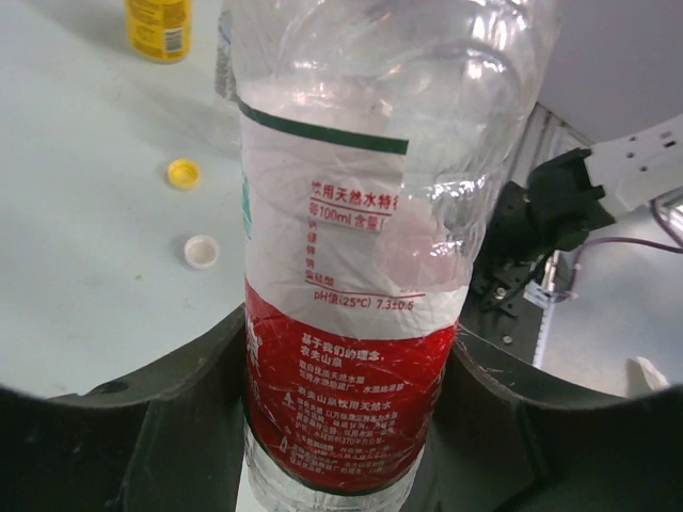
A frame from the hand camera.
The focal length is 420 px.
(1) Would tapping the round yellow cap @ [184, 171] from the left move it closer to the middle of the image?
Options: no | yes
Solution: yes
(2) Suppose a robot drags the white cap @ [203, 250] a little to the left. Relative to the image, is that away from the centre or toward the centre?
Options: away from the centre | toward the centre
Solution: away from the centre
